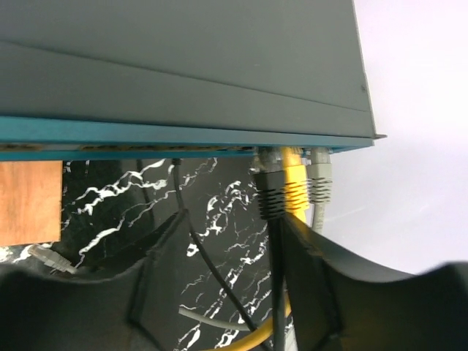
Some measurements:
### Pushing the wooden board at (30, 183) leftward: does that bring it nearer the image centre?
no

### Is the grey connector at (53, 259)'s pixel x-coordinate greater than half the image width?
no

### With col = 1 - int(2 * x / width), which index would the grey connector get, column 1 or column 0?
column 1

